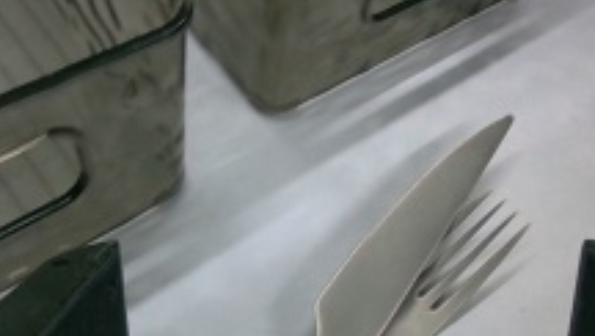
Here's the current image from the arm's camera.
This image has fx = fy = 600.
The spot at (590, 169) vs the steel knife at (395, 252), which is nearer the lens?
The steel knife at (395, 252)

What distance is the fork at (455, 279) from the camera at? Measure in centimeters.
19.6 cm

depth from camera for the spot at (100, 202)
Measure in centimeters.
16.9 cm

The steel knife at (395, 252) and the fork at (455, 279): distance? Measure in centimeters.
3.2 cm

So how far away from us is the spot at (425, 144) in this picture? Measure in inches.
8.9 in

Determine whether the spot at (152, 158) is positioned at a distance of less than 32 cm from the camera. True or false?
True

